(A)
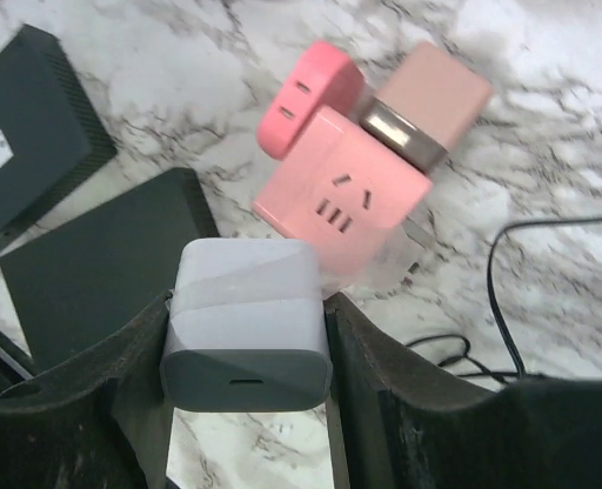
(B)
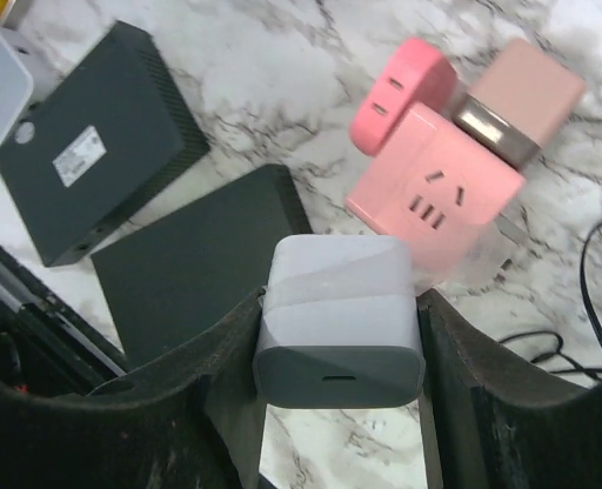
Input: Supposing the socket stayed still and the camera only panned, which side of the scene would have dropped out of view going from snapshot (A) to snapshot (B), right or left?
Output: right
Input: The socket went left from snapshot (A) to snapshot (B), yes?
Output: no
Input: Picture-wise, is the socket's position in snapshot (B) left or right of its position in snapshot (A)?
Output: right
